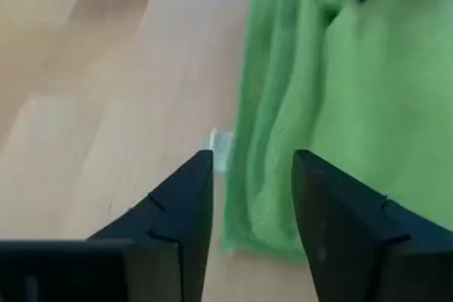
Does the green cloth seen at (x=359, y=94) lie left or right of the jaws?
Right.

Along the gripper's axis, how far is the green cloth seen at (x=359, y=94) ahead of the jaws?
2.6 inches.

